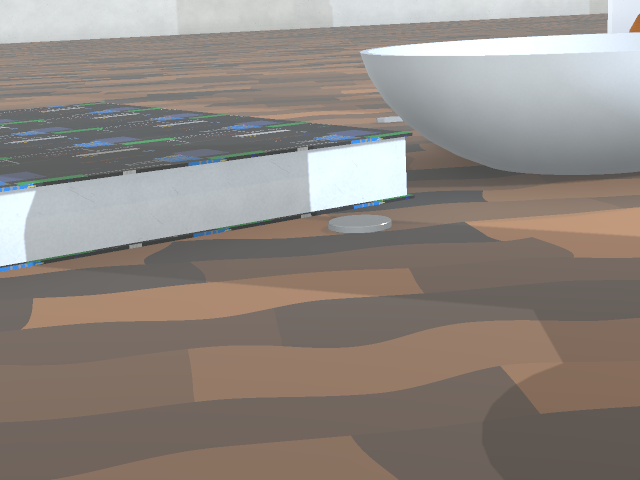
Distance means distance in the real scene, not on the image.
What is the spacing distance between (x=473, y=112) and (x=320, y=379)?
196 millimetres

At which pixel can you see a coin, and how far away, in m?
[359, 224], 0.313 m

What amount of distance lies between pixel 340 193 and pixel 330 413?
0.178 meters

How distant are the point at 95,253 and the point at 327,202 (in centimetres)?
7.9

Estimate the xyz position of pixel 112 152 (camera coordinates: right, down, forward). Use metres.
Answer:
(-0.064, -0.027, 0.344)

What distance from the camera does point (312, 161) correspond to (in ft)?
1.113

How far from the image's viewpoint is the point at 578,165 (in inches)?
14.98

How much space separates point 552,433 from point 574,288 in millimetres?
84

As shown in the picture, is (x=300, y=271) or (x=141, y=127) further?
(x=141, y=127)

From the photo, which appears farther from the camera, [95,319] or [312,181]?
[312,181]

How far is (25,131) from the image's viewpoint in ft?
1.384

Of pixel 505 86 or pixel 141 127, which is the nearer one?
pixel 505 86

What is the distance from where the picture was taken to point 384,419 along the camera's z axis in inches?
6.73

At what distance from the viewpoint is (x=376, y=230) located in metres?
0.311

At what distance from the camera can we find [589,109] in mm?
351

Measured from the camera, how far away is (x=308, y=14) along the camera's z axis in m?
3.358

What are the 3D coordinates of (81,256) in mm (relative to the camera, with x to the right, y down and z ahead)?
(-64, 4, 297)

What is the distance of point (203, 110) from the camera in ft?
2.375
